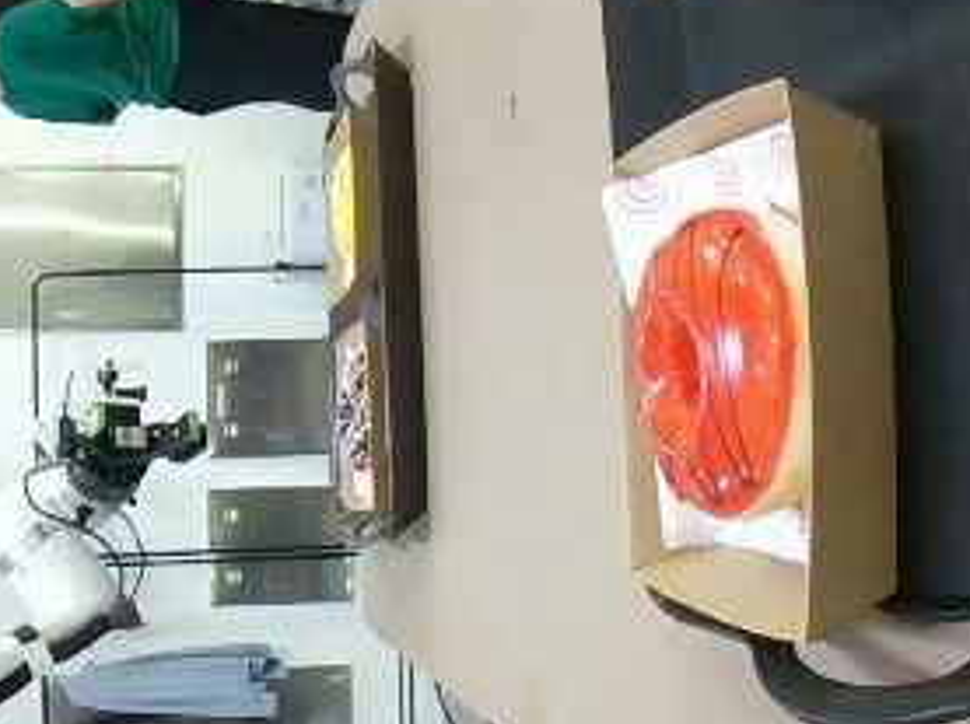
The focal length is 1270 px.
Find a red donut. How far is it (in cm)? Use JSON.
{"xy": [723, 302], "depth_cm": 34.0}
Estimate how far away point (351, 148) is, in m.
0.99
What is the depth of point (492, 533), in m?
0.73
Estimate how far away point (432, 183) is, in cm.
85.4
